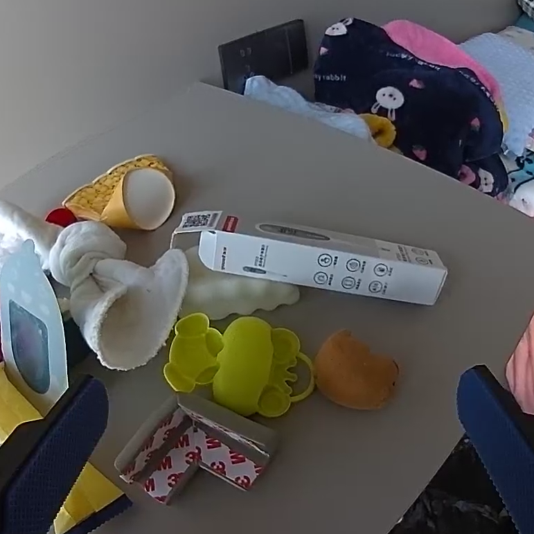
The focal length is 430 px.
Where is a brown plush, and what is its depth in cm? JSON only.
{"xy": [357, 378], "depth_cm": 20.9}
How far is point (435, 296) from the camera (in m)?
0.252
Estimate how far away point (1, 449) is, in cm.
6.8
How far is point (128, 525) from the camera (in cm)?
18.0
